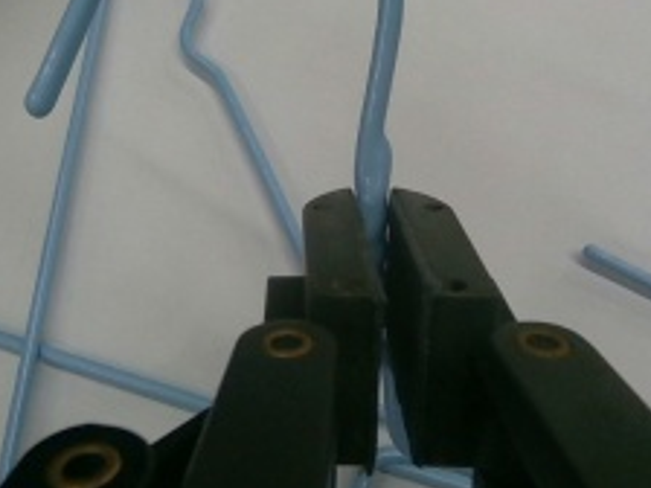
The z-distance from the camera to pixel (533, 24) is 22.4 cm.
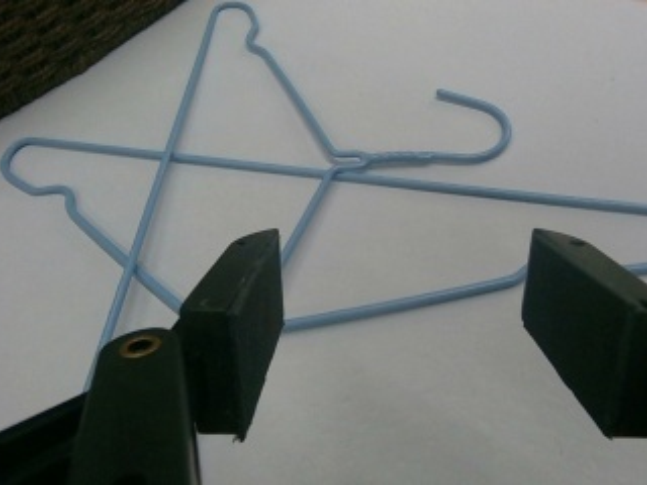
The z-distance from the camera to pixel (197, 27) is 35.7 cm.
